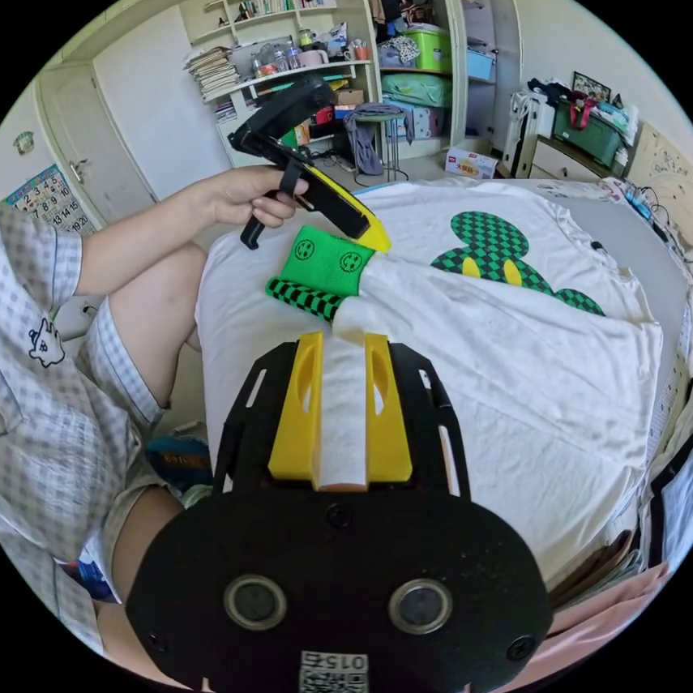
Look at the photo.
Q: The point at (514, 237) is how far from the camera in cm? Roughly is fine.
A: about 38 cm
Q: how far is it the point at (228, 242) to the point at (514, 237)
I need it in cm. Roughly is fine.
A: about 64 cm
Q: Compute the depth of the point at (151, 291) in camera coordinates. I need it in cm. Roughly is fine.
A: about 41 cm
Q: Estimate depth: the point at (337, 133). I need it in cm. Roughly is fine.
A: about 202 cm
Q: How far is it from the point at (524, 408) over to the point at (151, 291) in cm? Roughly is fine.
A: about 73 cm
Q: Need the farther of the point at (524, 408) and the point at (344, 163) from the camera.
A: the point at (344, 163)
